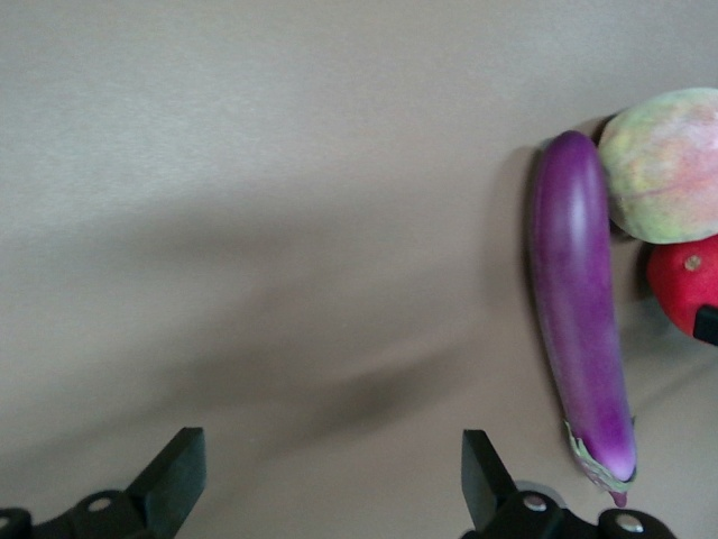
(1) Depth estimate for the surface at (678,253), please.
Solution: Looking through the camera, the surface at (678,253) is about 9.7 inches away.
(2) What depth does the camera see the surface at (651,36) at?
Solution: The estimated depth of the surface at (651,36) from the camera is 10.1 inches.
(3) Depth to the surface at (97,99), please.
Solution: The surface at (97,99) appears at a camera distance of 6.7 inches.
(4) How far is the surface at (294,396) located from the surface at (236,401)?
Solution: From the surface at (294,396) to the surface at (236,401) it is 1.1 inches.
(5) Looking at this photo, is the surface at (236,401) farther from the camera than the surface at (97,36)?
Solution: Yes
